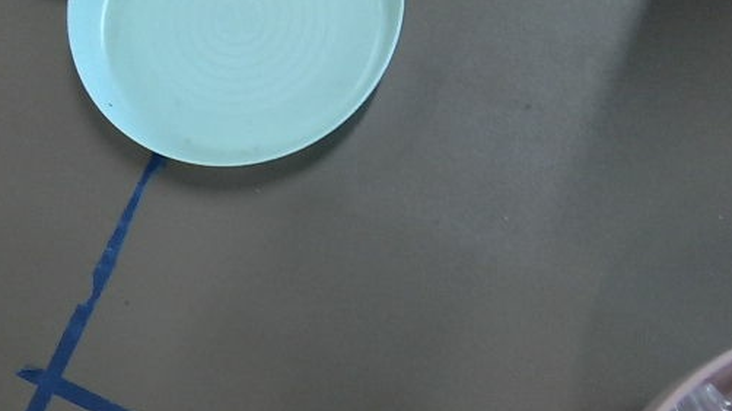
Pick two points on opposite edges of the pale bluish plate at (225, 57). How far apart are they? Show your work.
Real size: about 17.6 cm
Opposite edges: (73, 57), (390, 57)
Size in the image = 390 - 73 = 317 px
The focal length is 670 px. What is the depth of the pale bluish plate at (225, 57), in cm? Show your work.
Depth = focal length * real size / size in the image = 670 * 17.6 / 317 = 37.2 cm
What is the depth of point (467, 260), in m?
0.356
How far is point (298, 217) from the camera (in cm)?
36.8
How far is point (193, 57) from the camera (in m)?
0.382
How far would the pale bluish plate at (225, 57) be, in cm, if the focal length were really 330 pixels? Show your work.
Depth = focal length * real size / size in the image = 330 * 17.6 / 317 = 18.3 cm
